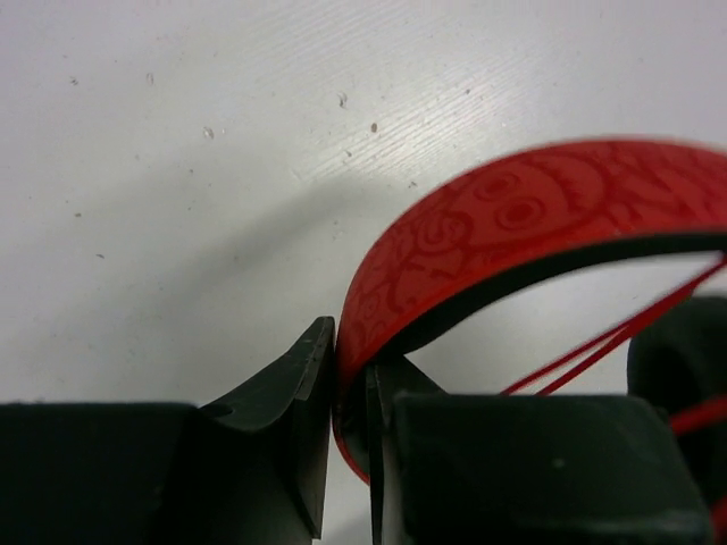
[request] From where the camera stands, is point 281,295 or point 429,244 closer?
[reply] Point 429,244, it seems.
[request] Say the depth of point 312,487. Give it in mm. Roughly is fine.
[reply] Somewhere near 94 mm.
[request] How far is point 73,175 located from point 281,295? Give it in mm. Roughly is fine.
[reply] Best guess: 149 mm.
[request] Is point 244,137 at less than 100 mm from the camera? Return a boolean.
[reply] False
[request] distance camera point 420,183
Give it in mm. Roughly is fine.
[reply] The camera is 308 mm from point 420,183.
[request] Report the depth value at point 88,99. Give it in mm. Roughly is fine.
[reply] I'd say 266 mm.
[request] what depth is point 73,175 at
Give it in mm. Roughly is fine.
[reply] 272 mm or so.
